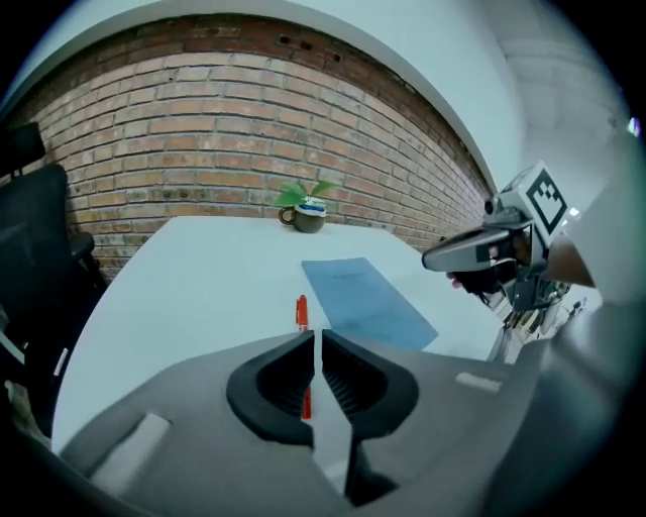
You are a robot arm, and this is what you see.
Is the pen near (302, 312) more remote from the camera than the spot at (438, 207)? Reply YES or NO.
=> NO.
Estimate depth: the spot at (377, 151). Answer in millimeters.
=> Approximately 565 millimeters.
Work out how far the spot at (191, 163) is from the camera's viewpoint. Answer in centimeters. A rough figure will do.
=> Approximately 37 centimeters.
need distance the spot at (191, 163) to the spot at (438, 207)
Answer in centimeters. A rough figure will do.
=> Approximately 138 centimeters.
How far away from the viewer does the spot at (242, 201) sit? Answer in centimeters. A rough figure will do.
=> Approximately 50 centimeters.
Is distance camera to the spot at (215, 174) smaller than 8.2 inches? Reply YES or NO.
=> NO.
